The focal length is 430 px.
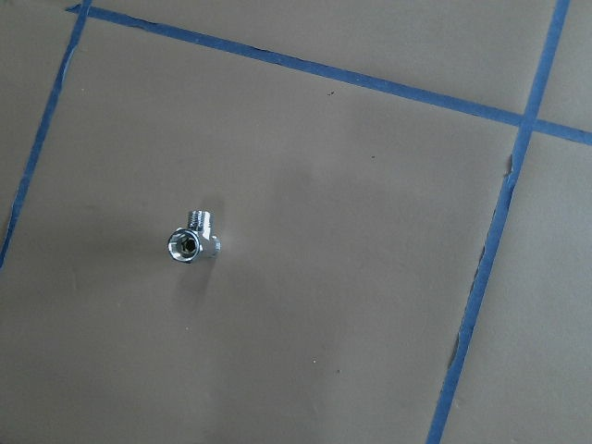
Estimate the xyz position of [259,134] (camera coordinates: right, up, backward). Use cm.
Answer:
(-3.2, 7.4, -36.7)

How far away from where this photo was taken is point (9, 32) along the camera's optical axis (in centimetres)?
40.0

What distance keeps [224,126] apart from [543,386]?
13.07 inches

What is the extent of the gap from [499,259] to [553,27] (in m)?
0.20

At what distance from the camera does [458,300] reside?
0.34 meters

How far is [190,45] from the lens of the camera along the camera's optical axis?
379 mm

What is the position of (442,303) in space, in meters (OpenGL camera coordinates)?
(0.116, -0.066, -0.341)

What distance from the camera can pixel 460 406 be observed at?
1.100ft

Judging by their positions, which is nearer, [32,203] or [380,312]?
[380,312]

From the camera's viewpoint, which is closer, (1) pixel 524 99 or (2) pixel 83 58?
(1) pixel 524 99

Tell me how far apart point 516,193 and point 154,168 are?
0.996 feet

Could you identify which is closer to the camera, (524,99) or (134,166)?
(524,99)

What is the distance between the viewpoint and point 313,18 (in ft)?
1.21

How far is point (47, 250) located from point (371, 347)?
11.61 inches

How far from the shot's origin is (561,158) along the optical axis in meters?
0.34

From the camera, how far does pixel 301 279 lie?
35.5cm

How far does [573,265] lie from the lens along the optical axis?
0.33m

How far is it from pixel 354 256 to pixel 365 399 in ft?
0.38

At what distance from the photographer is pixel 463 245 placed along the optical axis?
0.34 meters

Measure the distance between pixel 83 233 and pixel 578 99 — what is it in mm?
429

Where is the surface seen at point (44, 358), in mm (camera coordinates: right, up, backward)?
(-222, -121, -375)
